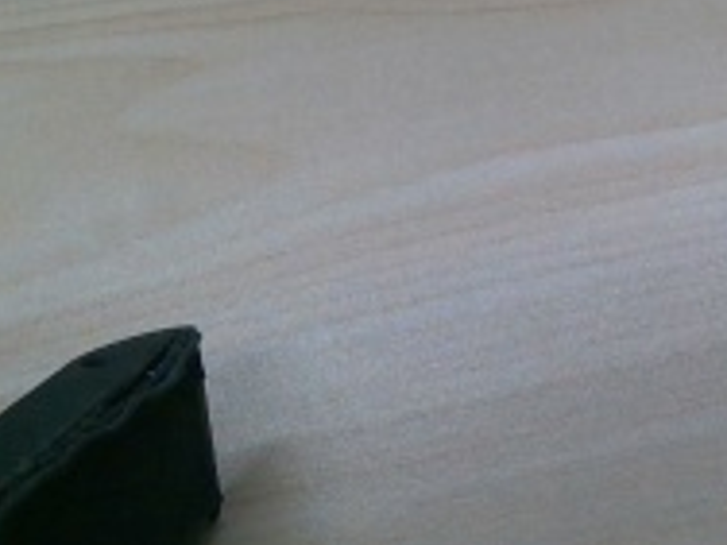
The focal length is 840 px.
Is the surface at 129,461 less than 50 millimetres out from the lens? True or false?
False.

dist the surface at 485,284 to the surface at 129,461? A rough figure will do. Don't use digits.
Fifty-four millimetres.

Depth estimate for the surface at 485,284, please. A rough figure will do. Don't use digits.
One hundred fourteen millimetres.

Please determine whether the surface at 612,90 is closer to the camera than the surface at 493,516. True or false?
False.

What distance separates the surface at 87,477 from the camera? A rough figure will do. Don't use digits.
Seventy-two millimetres.

I want to know how far the surface at 609,21 is from the camera. A rough figure will do. Don't use digits.
One hundred thirty-four millimetres.

